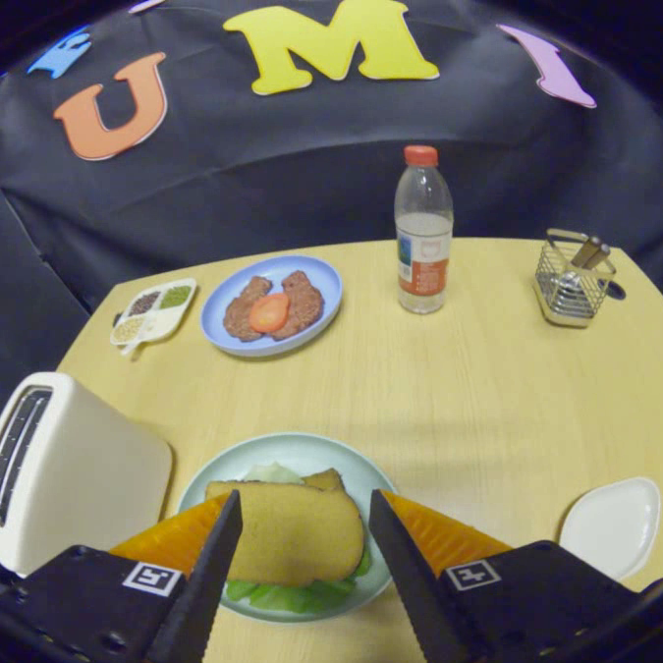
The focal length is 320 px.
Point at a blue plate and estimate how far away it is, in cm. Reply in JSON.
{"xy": [279, 266], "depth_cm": 49.9}
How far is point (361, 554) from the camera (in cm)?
19.9
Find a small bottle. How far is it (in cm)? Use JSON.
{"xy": [422, 197], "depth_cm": 26.0}
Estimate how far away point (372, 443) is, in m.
0.293
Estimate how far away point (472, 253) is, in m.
0.461
